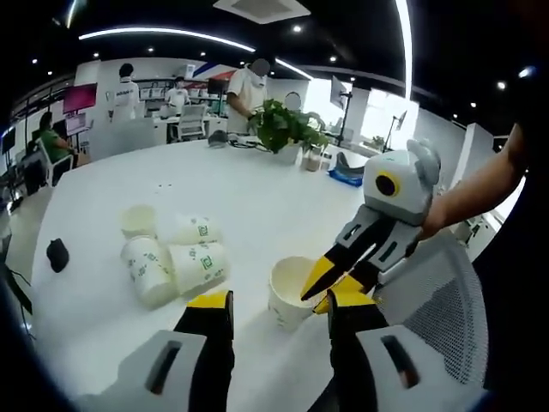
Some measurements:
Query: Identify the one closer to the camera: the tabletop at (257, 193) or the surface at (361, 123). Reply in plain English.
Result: The tabletop at (257, 193), by the look of it.
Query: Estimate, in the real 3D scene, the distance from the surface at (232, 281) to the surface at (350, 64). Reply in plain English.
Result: Close to 5.54 m.
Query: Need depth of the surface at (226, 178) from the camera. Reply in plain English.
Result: 0.62 m or so.
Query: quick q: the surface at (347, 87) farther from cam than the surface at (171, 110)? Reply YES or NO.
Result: YES
